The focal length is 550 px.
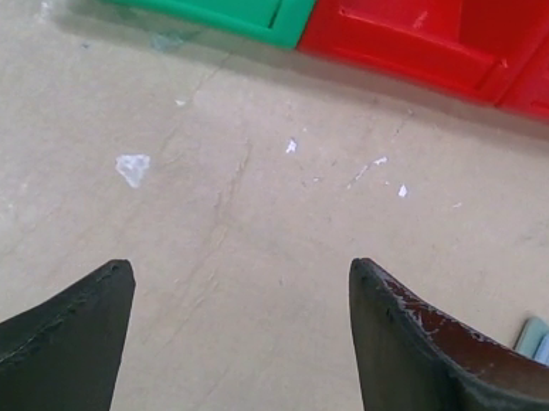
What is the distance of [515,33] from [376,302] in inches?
9.19

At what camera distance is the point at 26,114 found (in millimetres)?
262

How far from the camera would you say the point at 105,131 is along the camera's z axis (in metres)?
0.272

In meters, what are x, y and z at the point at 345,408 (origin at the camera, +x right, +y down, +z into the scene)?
(0.038, 0.108, 0.298)

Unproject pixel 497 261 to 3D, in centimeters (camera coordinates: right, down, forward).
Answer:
(13.4, 3.4, 33.4)

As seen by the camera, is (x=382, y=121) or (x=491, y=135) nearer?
(x=382, y=121)

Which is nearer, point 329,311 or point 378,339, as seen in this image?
point 378,339

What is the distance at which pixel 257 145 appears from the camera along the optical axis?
295mm

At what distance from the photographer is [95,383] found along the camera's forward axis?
0.117 meters

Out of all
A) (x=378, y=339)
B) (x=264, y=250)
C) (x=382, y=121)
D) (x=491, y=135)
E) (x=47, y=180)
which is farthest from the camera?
(x=491, y=135)

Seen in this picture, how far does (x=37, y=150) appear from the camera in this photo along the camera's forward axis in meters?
0.262

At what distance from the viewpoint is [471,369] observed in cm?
7.7

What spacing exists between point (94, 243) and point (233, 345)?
0.282 ft

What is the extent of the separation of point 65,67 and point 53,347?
21.0cm

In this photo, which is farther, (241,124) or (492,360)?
(241,124)

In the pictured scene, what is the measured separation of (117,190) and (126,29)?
84 mm

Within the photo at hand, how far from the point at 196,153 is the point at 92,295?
17.7 cm

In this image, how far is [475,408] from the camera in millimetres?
64

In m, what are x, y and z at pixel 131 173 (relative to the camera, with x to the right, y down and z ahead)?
(-0.071, -0.016, 0.274)

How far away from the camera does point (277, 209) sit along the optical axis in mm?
295

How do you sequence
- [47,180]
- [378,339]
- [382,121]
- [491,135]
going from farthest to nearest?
[491,135]
[382,121]
[47,180]
[378,339]

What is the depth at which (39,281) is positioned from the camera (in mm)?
258

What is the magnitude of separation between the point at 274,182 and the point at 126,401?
0.131m
